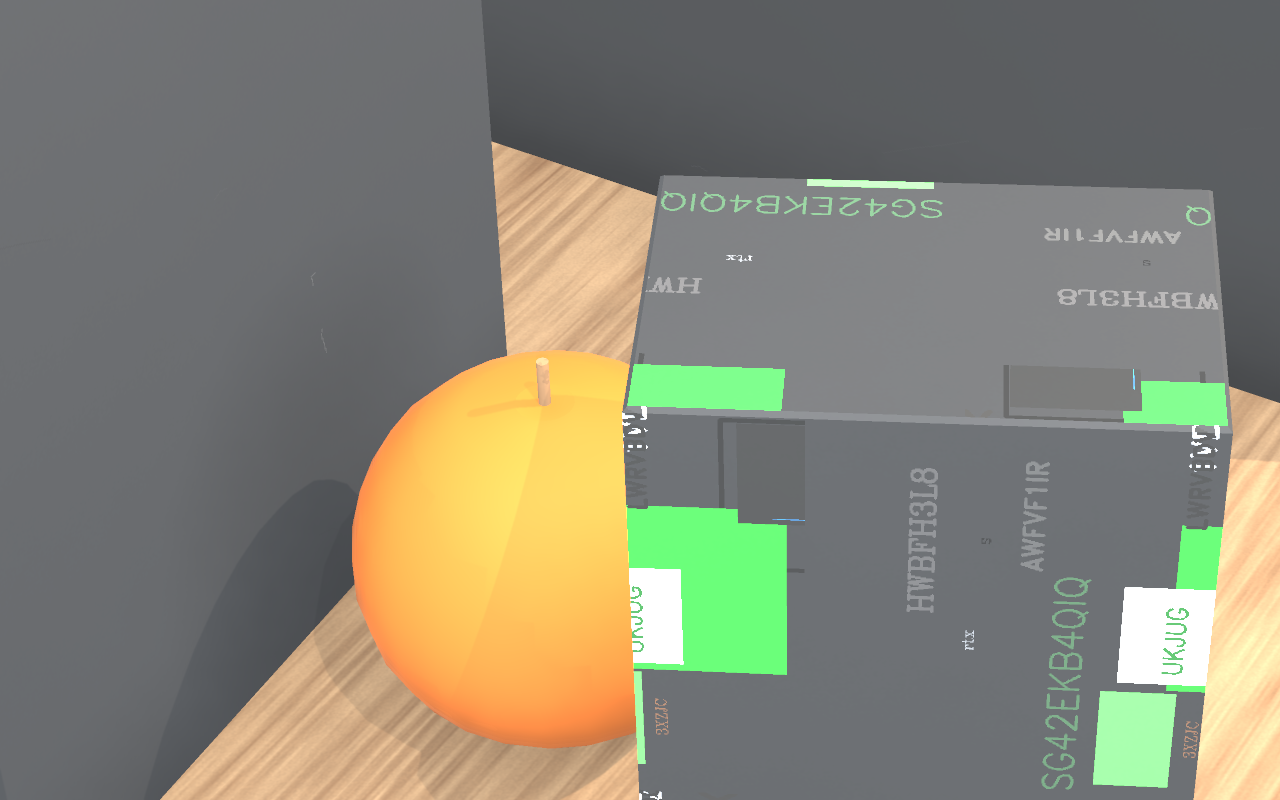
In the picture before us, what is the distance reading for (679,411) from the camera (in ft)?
1.58

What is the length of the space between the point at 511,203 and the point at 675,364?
33.0 centimetres

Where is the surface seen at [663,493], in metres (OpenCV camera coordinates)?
(0.004, 0.015, 0.491)

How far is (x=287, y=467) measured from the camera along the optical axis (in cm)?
65.7

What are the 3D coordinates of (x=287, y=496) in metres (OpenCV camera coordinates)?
(-0.074, 0.020, 0.661)

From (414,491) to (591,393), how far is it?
0.04m

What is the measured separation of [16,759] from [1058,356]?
0.23 metres

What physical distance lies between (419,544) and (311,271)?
6.6 cm

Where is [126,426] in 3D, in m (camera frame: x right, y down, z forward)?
(-0.098, 0.005, 0.597)

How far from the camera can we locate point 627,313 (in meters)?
0.78

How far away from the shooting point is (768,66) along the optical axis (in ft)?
2.59

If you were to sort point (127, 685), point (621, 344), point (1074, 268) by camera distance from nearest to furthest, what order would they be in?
point (1074, 268) → point (127, 685) → point (621, 344)

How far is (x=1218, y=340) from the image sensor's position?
490 millimetres

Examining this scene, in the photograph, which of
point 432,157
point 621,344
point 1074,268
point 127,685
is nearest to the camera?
point 1074,268

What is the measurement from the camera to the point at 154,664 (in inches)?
24.83

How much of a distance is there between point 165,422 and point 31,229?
0.07 metres

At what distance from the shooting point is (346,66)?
0.63 meters

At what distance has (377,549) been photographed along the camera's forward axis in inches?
24.56

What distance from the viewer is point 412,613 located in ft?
2.03

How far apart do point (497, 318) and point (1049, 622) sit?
9.94 inches

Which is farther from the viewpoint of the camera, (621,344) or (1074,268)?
(621,344)

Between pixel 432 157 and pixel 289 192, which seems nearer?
pixel 289 192
